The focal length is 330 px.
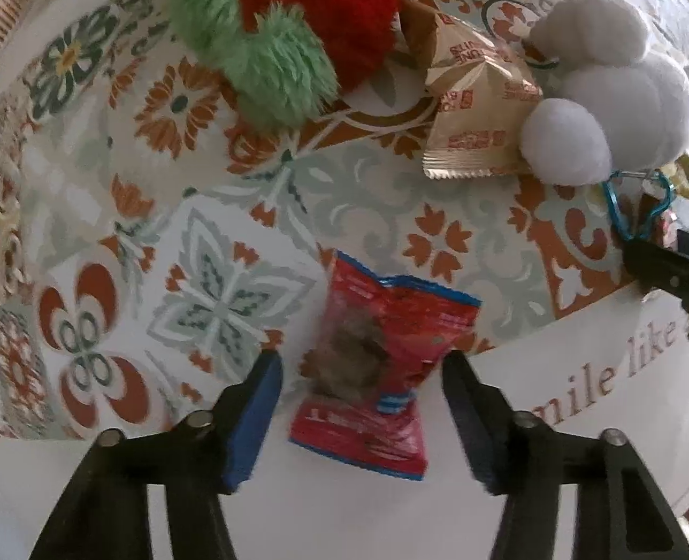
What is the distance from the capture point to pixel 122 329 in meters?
0.132

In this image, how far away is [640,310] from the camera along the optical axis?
0.127m

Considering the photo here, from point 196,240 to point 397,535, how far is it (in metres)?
0.176

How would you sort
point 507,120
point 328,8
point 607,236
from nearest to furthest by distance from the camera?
1. point 328,8
2. point 507,120
3. point 607,236

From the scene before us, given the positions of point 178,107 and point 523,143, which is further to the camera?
point 178,107

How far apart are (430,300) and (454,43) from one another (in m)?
0.089

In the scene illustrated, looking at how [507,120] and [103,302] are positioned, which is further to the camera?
[103,302]

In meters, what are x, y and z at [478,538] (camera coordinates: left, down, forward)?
(-0.074, 0.151, 0.134)

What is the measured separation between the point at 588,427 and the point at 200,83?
268 mm

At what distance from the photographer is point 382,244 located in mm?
128

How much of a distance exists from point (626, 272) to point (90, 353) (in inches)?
11.26

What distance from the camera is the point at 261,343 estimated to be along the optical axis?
5.13 inches

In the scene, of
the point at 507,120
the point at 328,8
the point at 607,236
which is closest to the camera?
the point at 328,8

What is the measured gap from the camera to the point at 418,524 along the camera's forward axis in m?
0.134

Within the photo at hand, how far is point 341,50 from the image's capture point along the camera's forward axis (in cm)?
9.0

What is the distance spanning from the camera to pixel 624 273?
0.126m

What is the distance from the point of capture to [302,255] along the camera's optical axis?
129 mm

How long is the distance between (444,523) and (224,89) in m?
0.242

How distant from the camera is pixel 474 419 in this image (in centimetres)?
8.2

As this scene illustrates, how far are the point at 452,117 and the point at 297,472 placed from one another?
157 millimetres

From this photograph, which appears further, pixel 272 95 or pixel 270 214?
pixel 270 214

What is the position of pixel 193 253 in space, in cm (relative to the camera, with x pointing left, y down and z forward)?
(6.4, -1.1, 12.9)

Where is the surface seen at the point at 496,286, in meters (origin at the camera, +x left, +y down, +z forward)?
(-0.064, 0.003, 0.128)
